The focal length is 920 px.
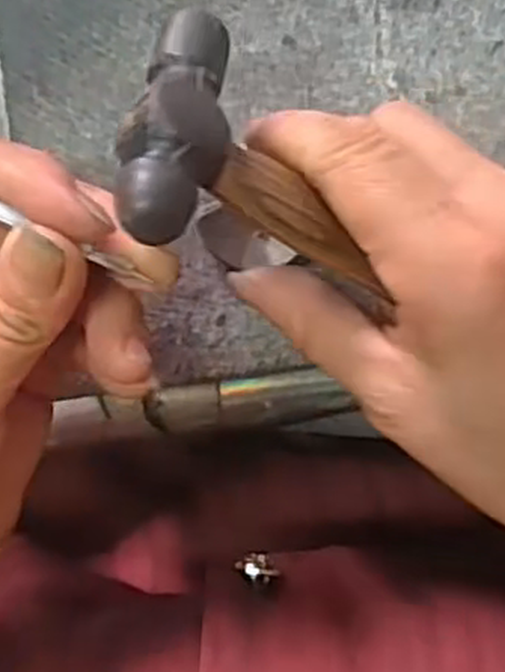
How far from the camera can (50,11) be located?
0.26 meters

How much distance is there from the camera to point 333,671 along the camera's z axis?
9.60 inches

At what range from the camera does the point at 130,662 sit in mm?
248

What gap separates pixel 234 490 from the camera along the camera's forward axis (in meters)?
0.36

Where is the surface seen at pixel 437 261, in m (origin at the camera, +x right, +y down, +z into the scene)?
(0.040, -0.017, 0.199)

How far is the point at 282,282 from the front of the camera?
0.25 metres

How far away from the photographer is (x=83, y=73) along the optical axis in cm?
26.1

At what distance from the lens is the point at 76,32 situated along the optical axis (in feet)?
0.84

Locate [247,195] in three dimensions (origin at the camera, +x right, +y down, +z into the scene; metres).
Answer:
(-0.001, -0.033, 0.211)

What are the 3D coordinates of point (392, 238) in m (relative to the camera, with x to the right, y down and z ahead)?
(0.031, -0.022, 0.205)

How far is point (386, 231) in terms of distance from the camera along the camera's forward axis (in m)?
0.21

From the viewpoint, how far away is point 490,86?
26.6 centimetres
